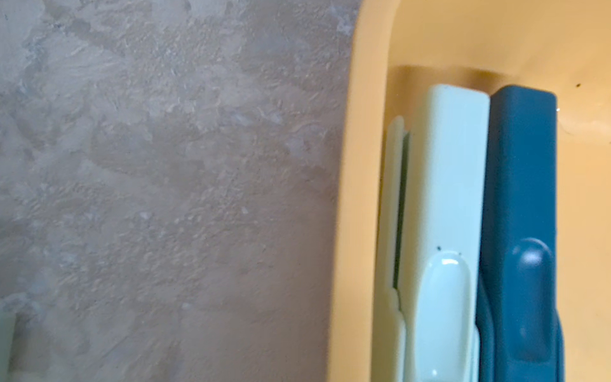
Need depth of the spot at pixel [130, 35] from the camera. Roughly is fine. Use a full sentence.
Relative to the camera, the spot at pixel [130, 35] sits at a depth of 17 cm.
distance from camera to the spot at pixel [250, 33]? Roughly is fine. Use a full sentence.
The estimated depth of the spot at pixel [250, 33] from the camera is 17 cm.
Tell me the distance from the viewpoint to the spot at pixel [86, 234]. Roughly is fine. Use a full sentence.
The estimated depth of the spot at pixel [86, 234] from the camera is 15 cm.
